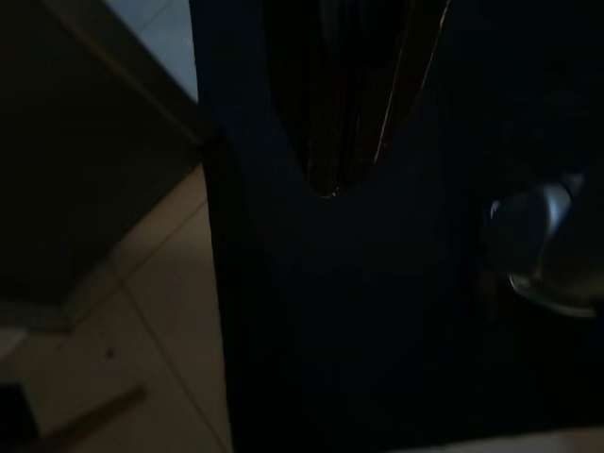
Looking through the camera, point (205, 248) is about 32.1 inches away.
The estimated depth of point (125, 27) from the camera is 22.7 inches.
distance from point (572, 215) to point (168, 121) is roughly 27.1 inches
